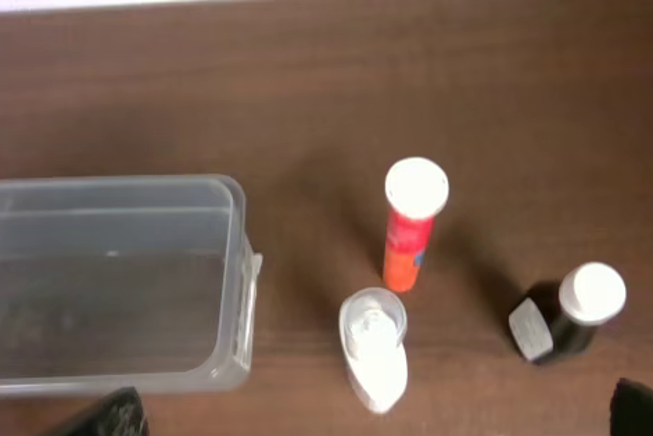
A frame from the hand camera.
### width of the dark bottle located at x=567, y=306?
0.047 meters

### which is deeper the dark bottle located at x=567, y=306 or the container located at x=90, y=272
The container

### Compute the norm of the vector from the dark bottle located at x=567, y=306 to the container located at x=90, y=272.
0.364 meters

